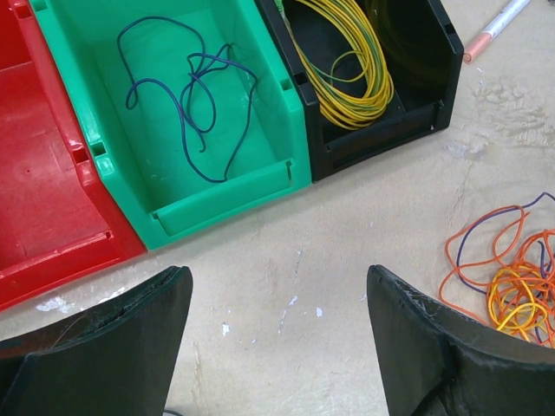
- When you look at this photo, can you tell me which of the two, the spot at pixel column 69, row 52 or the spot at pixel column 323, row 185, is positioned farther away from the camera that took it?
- The spot at pixel column 323, row 185
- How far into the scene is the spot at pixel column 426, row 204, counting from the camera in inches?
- 12.1 inches
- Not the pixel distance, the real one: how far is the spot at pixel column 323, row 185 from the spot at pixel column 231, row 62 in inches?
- 4.7 inches
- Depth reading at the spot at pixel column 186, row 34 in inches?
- 11.9 inches
